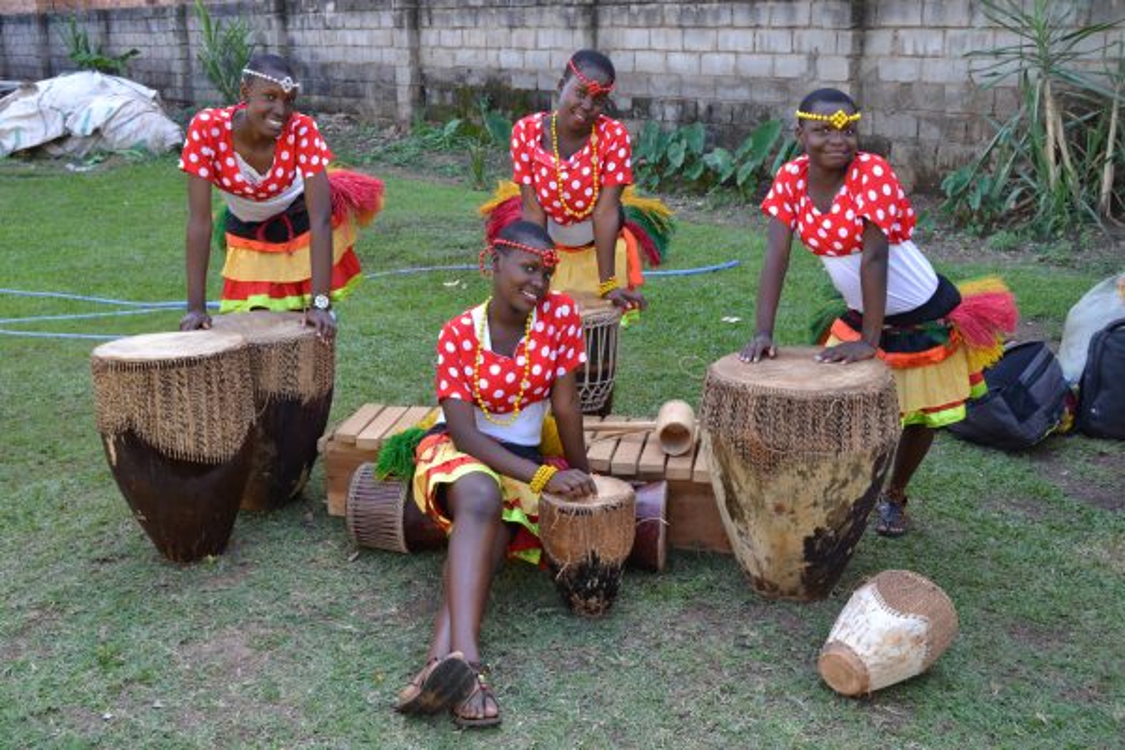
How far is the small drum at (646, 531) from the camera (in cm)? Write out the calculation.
Endpoints: (650, 481), (647, 570)
True span ≈ 29.0 cm
Apparent span = √((650 - 647)² + (570 - 481)²) = 89 px
Focal length ≈ 1300 px
Distance from the camera = focal length · true span / apparent span = 1300 · 29.0 / 89 = 423.6 cm
